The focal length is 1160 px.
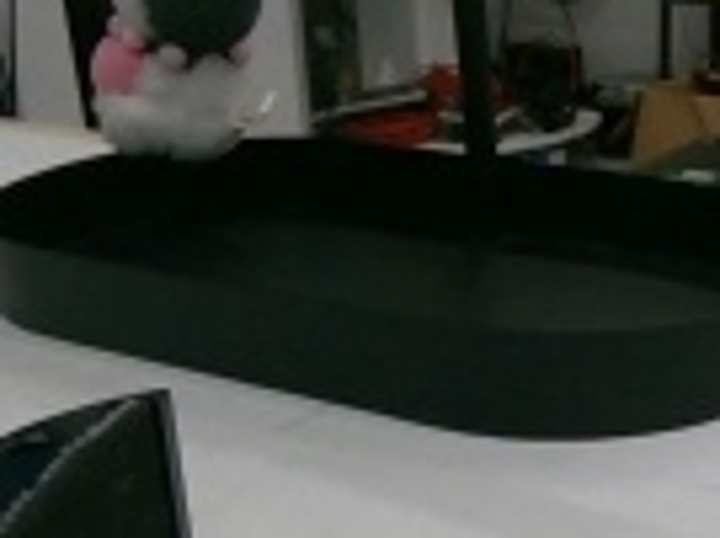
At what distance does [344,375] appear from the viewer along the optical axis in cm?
31.7

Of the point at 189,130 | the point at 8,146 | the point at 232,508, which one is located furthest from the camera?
the point at 8,146

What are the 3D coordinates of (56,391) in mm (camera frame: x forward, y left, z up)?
(348, 82, -35)

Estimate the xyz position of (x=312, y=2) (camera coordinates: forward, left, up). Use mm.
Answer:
(3154, 102, 677)

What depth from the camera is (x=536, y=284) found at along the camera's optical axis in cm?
39.9

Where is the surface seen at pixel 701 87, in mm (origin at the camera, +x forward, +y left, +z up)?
(2812, -839, 452)

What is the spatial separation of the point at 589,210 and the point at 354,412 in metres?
0.154

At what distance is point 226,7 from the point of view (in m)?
0.440

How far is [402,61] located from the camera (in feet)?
11.045

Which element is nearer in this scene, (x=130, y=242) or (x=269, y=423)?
(x=269, y=423)

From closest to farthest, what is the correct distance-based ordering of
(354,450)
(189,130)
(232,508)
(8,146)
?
1. (232,508)
2. (354,450)
3. (189,130)
4. (8,146)

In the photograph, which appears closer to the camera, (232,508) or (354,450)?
(232,508)

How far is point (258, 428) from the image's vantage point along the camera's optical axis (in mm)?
313

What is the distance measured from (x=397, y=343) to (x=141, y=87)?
0.654 ft

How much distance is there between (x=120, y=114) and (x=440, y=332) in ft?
0.701

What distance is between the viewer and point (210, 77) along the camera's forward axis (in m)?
0.449

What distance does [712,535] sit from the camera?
239mm

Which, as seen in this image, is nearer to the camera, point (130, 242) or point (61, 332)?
point (61, 332)

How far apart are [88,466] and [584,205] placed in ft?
1.199

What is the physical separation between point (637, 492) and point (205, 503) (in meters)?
0.099

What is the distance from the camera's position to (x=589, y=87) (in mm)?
3458

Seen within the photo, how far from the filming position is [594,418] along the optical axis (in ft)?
0.936

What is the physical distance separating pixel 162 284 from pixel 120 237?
0.456 ft
